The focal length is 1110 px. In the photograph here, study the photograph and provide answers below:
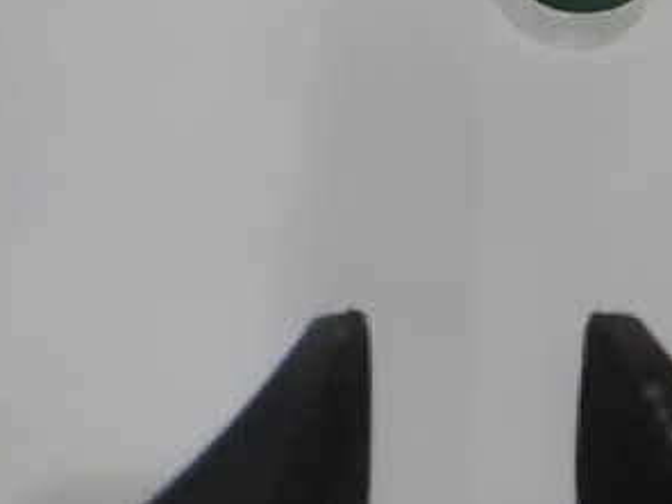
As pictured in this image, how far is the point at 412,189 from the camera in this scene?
16.63 inches

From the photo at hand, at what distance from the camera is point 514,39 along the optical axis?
0.458 meters

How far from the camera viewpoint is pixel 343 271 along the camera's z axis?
0.406 meters

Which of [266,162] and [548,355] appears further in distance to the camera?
[266,162]

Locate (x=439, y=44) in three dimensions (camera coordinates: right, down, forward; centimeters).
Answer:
(4.3, -8.7, 46.1)

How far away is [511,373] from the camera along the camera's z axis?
0.377m

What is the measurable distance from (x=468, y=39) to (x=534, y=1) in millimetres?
36

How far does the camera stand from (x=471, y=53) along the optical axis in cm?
45.7

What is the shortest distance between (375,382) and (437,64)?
0.472 ft

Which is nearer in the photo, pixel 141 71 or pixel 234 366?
pixel 234 366

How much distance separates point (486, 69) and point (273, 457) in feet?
1.238

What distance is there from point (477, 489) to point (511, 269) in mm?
80

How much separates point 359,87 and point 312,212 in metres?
0.063

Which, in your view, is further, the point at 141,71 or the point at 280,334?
the point at 141,71

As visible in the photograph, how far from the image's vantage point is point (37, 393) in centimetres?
39.4

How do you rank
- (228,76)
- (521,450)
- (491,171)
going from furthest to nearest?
(228,76), (491,171), (521,450)

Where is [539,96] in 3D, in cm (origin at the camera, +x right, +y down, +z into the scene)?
(8.1, -6.2, 44.0)

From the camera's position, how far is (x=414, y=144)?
0.434m

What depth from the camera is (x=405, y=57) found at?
0.459 meters

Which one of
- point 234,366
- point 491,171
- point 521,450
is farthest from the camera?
point 491,171

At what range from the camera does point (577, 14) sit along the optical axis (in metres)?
0.431

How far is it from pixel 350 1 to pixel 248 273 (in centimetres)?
14.2

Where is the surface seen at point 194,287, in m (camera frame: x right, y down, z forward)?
(-0.050, 0.012, 0.410)
